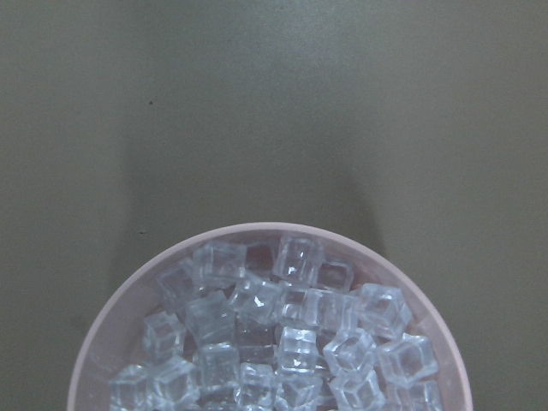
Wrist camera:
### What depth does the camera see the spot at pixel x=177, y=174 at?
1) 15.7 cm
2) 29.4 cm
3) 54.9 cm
2

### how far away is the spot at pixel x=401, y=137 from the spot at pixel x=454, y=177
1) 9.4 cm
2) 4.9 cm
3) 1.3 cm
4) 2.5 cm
2

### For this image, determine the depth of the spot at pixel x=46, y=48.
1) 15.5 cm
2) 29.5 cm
2

